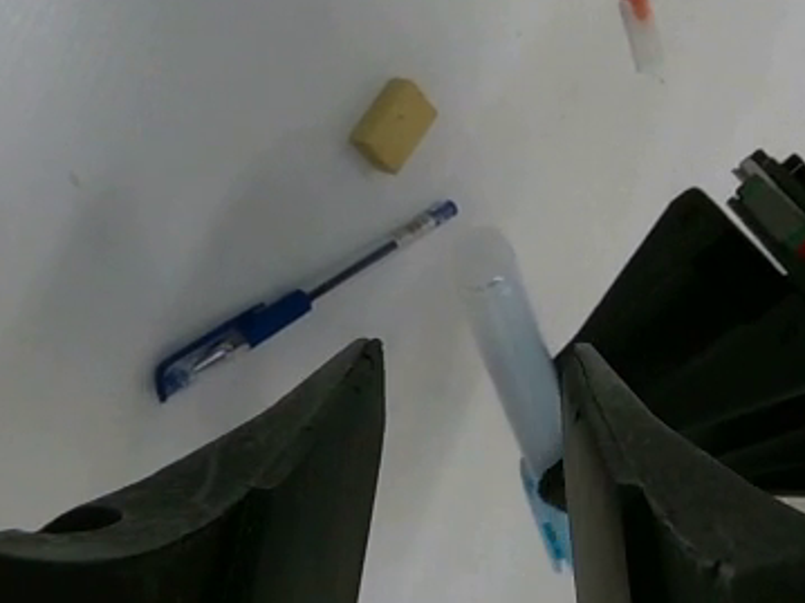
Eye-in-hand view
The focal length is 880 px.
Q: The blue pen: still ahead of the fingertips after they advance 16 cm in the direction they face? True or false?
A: False.
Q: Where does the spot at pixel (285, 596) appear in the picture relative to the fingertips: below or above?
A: The spot at pixel (285, 596) appears below the fingertips in the picture.
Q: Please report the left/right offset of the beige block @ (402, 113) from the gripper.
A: 3.6 cm to the left, approximately.
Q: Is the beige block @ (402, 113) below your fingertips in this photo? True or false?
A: False.
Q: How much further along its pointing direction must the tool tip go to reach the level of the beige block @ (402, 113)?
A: 18.4 cm.
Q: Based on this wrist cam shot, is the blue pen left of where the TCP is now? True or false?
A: True.
